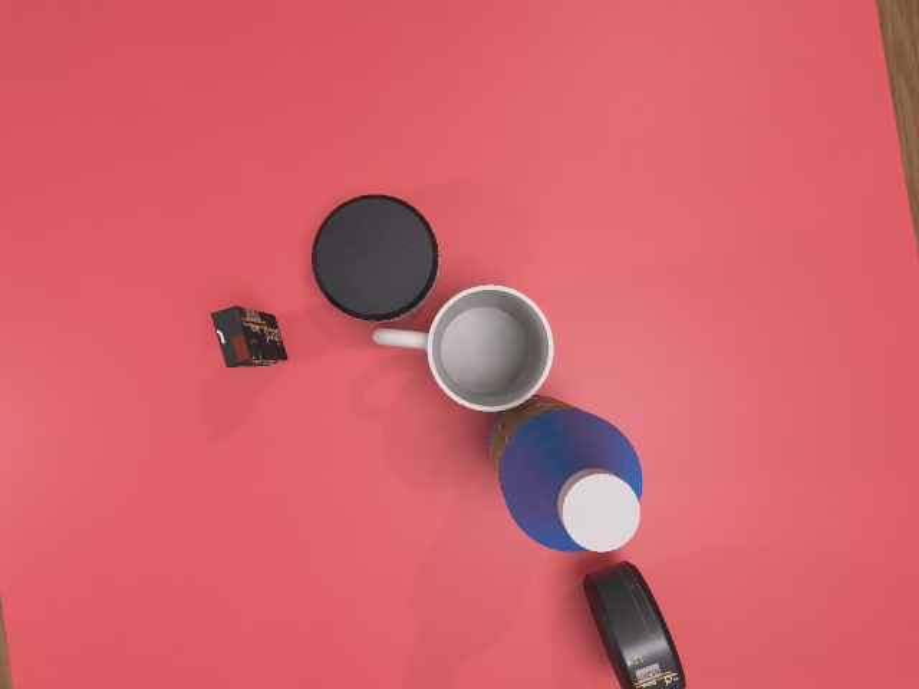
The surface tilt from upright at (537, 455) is 26 degrees.
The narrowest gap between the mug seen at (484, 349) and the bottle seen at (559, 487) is 0.6 centimetres.
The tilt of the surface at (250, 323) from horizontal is 90 degrees.
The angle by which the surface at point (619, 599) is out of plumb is 37 degrees.
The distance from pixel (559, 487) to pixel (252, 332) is 22.0 centimetres.
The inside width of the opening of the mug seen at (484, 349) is 6.7 centimetres.
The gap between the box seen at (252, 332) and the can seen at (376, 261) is 4.1 centimetres.
